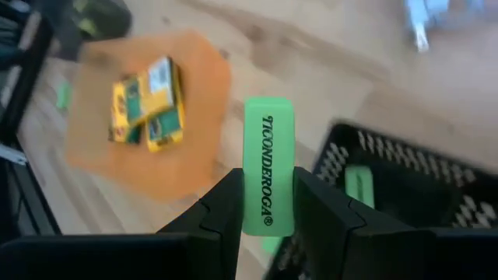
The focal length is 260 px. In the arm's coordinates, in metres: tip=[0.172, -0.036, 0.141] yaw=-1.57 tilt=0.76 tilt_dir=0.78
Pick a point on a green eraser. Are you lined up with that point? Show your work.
Green eraser: at (268, 164)
Going straight down, the gripper lands at: (272, 181)
Offset right in the image ≈ 0.003 m
Offset up in the image ≈ 0.007 m
Image right, in the arm's axes = (cos(yaw), sin(yaw)) = (cos(-1.57), sin(-1.57)) = (0.001, -1.000)
Image up, in the arm's axes = (-sin(yaw), cos(yaw)) = (1.000, 0.001)
Move = offset right × image right + offset up × image up = 0.003 × (0.001, -1.000) + 0.007 × (1.000, 0.001) = (0.007, -0.003) m
New position = tip + move = (0.172, -0.036) + (0.007, -0.003) = (0.179, -0.039) m
Length of the move = √(0.007² + (-0.003)²) = 0.008 m
Lined up (within 0.02 m)? 0.008 < 0.02, so yes
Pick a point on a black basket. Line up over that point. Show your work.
Black basket: at (405, 179)
Going straight down, the gripper lands at: (272, 181)
Offset right in the image ≈ 0.044 m
Offset up in the image ≈ 0.001 m
Image right, in the arm's axes = (cos(yaw), sin(yaw)) = (cos(-1.57), sin(-1.57)) = (0.001, -1.000)
Image up, in the arm's axes = (-sin(yaw), cos(yaw)) = (1.000, 0.001)
Move = offset right × image right + offset up × image up = 0.044 × (0.001, -1.000) + 0.001 × (1.000, 0.001) = (0.001, -0.044) m
New position = tip + move = (0.172, -0.036) + (0.001, -0.044) = (0.173, -0.080) m
Length of the move = √(0.001² + (-0.044)²) = 0.044 m
Lined up before moving (within 0.02 m)? 0.044 ≥ 0.02, so no
